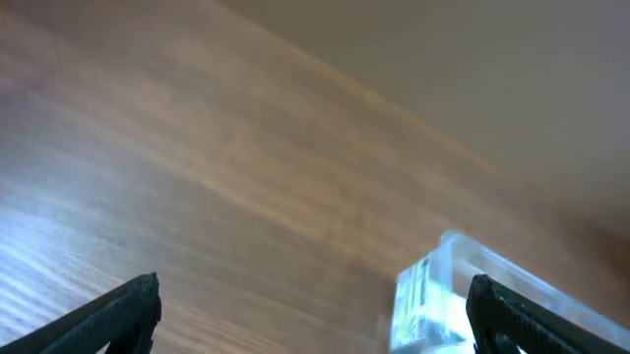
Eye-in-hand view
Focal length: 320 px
Seen from the camera, the spot at (365, 221) lies at a depth of 42.9 cm.
In this image, the depth of the spot at (213, 121) is roughly 41.1 cm.
Checking the spot at (204, 226) against the spot at (284, 127), the farther from the camera turns out to be the spot at (284, 127).
Relative to the camera, the spot at (33, 230) sits at a depth of 25.7 cm.
The photo places the spot at (188, 245) at a depth of 30.6 cm.
The distance between the lens and the spot at (94, 270) is 25.9 cm.
In the real scene, the spot at (204, 226) and the spot at (213, 121) are separated by 15.1 cm, point to point.
